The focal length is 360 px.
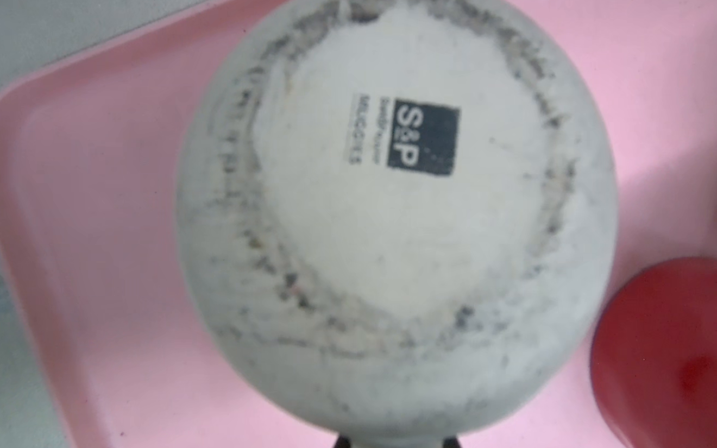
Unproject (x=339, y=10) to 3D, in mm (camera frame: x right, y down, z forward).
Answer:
(-3, -35, 62)

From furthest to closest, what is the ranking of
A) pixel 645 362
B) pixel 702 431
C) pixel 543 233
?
pixel 645 362
pixel 702 431
pixel 543 233

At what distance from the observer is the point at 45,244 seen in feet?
0.565

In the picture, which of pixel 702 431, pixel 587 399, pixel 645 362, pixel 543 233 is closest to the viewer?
pixel 543 233

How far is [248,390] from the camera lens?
0.170 meters

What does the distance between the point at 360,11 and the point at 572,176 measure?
0.045m

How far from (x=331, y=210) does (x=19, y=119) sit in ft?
0.585

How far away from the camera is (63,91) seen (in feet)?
0.539

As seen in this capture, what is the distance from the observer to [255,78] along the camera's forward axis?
6.2 centimetres

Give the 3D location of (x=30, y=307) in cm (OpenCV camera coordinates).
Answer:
(-13.1, 3.1, 16.6)

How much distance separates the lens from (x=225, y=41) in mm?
158

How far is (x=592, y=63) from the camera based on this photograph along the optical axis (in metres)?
0.144

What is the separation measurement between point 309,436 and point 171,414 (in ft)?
0.197

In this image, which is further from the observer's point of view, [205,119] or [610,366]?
[610,366]

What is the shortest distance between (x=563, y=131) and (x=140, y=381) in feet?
0.619

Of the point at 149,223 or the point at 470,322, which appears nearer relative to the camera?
the point at 470,322

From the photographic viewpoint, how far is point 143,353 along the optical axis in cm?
17.3

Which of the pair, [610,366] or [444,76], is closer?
[444,76]

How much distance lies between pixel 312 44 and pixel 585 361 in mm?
168

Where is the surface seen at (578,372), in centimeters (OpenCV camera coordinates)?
(9.7, 6.1, 15.7)

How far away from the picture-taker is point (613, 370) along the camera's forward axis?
0.142 m

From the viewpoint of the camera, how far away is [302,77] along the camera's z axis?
2.39 inches

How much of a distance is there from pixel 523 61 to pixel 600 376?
14.7 centimetres
